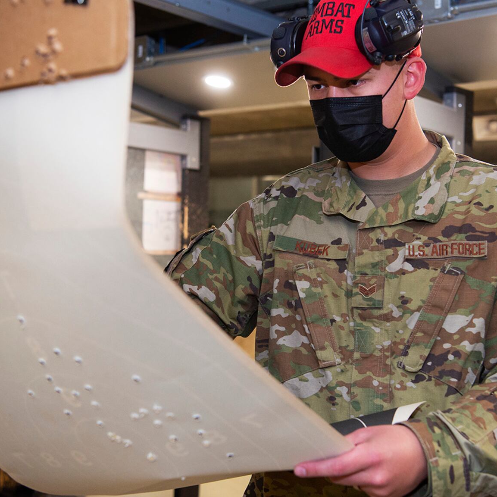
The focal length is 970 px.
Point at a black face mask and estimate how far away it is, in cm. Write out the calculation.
Position in the image: (354, 126)
Opposite edges: (314, 122), (395, 126)
Size in pixels = √((395 - 314)² + (126 - 122)²) = 81 px
Physical size ≈ 13.0 cm
Depth = focal length · physical size / size in pixels = 970 · 13.0 / 81 = 155.7 cm
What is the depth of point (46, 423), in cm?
118.6
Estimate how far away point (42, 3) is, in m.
1.021
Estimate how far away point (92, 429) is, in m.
1.171
